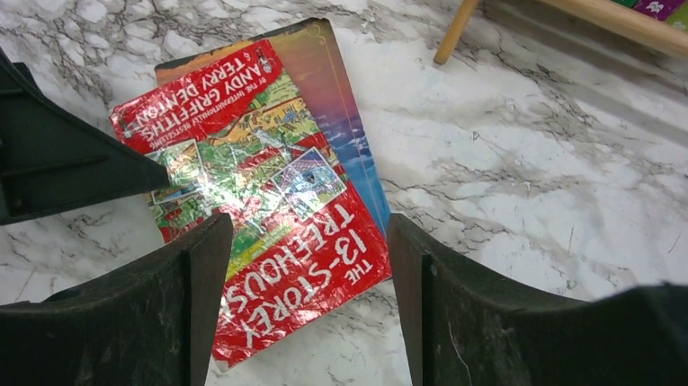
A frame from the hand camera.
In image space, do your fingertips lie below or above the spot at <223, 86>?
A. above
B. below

B

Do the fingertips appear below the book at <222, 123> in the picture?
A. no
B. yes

B

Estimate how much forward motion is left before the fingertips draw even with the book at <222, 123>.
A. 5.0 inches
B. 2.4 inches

A

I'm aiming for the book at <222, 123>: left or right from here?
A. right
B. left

B

